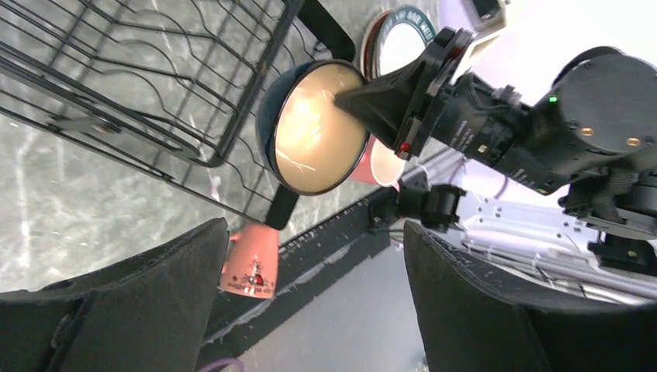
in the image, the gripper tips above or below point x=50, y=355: above
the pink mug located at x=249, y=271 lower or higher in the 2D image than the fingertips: lower
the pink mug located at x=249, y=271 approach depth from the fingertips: 9.8 cm
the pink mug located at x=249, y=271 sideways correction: left by 9.0 cm
